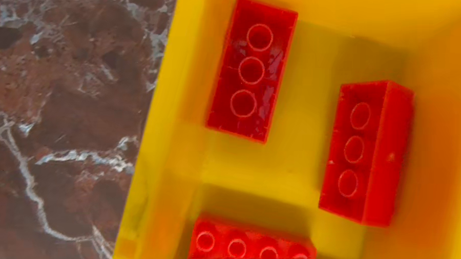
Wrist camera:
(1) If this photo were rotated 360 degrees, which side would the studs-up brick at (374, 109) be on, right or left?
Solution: right
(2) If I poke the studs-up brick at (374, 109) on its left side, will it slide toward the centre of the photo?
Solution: no
